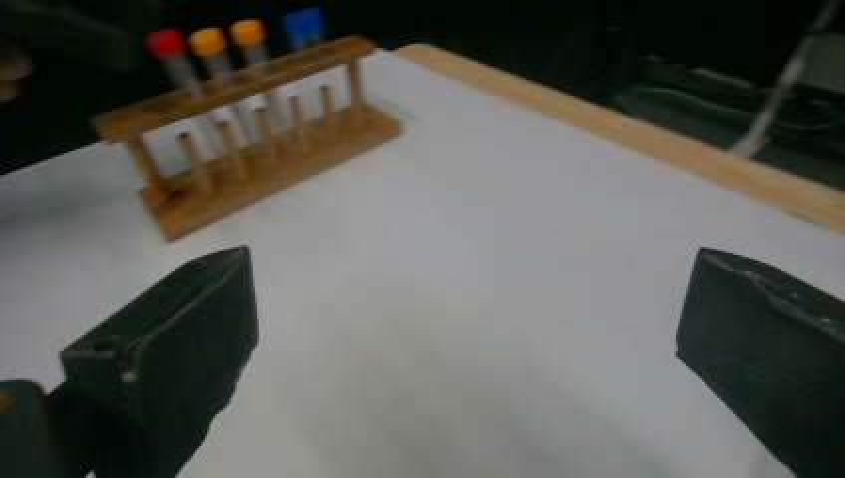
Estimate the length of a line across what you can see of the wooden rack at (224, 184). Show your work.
Real size ≈ 20.5 cm
Edges: (143, 175), (365, 101)
Apparent size = √((365 - 143)² + (175 - 101)²) = 234 px
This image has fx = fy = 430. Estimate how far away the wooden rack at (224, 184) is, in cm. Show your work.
Depth = focal length · real size / apparent size = 430 · 20.5 / 234 = 37.7 cm
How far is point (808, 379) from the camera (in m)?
0.066
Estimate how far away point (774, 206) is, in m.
0.384
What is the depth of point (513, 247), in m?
0.329
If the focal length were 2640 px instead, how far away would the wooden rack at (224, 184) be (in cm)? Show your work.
Depth = focal length · real size / apparent size = 2640 · 20.5 / 234 = 231.3 cm
